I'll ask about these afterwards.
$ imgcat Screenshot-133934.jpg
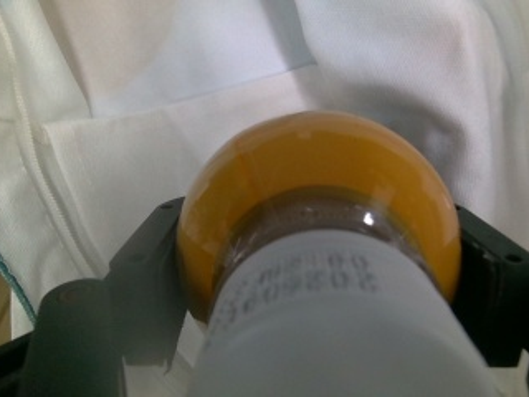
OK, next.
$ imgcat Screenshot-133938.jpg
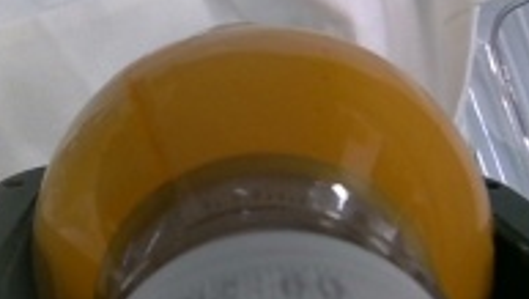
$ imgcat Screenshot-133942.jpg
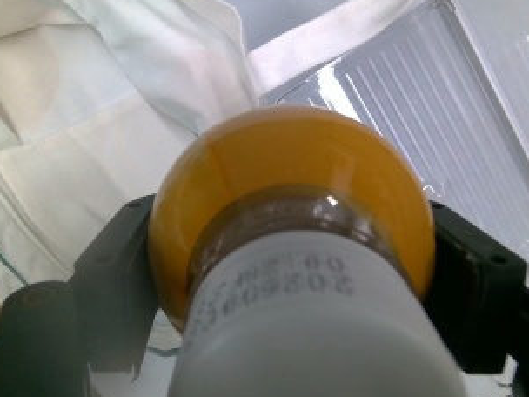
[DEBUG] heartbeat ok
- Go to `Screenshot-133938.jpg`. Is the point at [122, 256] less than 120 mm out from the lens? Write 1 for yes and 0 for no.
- 1
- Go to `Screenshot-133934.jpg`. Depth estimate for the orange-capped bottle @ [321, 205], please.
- 73 mm
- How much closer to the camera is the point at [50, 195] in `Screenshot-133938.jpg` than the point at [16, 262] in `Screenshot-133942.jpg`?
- 158 mm
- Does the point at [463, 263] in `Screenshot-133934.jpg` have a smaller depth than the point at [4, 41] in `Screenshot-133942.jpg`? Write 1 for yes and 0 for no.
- 1
